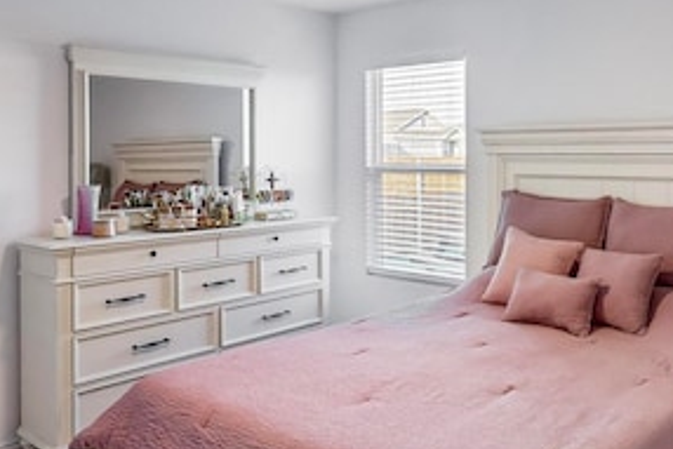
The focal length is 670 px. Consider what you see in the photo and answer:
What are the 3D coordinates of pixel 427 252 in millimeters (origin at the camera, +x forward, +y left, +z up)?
(4315, -604, -174)

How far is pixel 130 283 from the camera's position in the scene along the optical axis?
11.6ft

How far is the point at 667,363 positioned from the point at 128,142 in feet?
9.76

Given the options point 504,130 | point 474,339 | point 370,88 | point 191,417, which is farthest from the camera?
point 370,88

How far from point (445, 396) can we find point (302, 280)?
7.68 feet

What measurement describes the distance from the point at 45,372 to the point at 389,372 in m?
1.92

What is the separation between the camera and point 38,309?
3.48 meters

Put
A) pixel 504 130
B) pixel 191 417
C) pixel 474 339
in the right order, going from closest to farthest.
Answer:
pixel 191 417 < pixel 474 339 < pixel 504 130

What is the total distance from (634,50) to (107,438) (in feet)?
8.94

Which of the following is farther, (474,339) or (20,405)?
(20,405)

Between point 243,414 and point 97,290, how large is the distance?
170 centimetres

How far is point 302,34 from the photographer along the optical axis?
4.53m

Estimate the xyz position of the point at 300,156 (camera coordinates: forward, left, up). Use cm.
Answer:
(461, 21, 47)

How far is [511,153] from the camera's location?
3.58 meters

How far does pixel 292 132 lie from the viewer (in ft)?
15.0

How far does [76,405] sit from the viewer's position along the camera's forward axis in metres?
3.43

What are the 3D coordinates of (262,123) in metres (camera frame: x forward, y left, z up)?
(4.39, 0.44, 0.66)

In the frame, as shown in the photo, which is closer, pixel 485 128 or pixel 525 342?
pixel 525 342

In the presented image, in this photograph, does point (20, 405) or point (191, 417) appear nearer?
point (191, 417)

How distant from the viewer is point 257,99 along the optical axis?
4345 millimetres

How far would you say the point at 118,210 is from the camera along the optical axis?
3866 millimetres

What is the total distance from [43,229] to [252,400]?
211cm

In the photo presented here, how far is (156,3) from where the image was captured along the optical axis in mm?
3891
